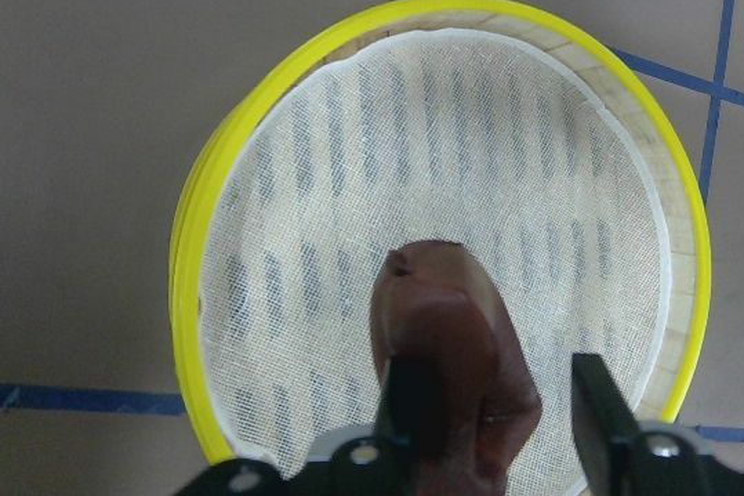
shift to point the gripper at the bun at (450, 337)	11 millimeters left, 19 millimeters up
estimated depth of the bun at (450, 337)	147 millimeters
